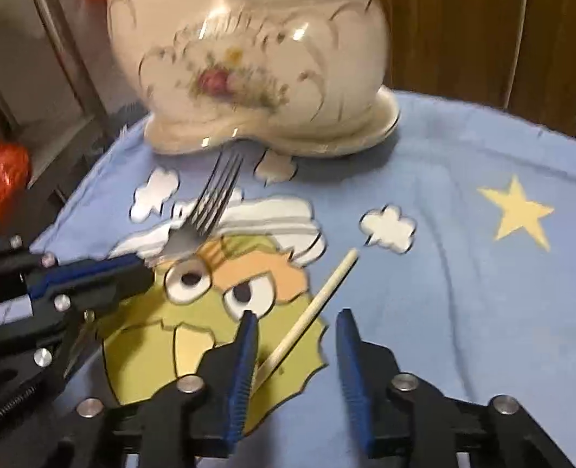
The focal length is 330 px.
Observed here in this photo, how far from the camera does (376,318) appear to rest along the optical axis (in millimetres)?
140

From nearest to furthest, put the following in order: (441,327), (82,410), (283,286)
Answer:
(82,410) → (441,327) → (283,286)

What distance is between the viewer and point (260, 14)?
0.447 feet

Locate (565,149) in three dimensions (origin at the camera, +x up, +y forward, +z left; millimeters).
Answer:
(67, 185, -213)

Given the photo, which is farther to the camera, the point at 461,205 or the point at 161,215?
the point at 161,215

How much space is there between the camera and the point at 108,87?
84.6 centimetres

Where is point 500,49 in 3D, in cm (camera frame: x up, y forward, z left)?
(57.7, 75.9, -65.2)

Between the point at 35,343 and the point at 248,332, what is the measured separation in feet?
0.274

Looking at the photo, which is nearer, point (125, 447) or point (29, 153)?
point (125, 447)

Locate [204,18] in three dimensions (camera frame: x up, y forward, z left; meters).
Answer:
(0.116, 0.149, 0.046)

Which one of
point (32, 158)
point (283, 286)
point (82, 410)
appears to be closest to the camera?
point (82, 410)

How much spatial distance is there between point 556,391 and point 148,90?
26.8cm

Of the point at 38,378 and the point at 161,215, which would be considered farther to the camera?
the point at 161,215

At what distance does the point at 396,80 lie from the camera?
0.989m

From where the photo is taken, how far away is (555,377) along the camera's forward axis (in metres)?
0.102

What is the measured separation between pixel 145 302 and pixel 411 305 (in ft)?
0.437

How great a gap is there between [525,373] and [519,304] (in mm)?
35

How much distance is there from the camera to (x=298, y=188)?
0.199 metres

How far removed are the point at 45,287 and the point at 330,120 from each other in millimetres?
166

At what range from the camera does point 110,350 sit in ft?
0.481

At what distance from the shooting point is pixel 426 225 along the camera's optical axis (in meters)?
0.167

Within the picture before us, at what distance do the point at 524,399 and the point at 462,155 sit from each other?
0.153 metres

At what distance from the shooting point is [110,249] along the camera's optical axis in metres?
0.191
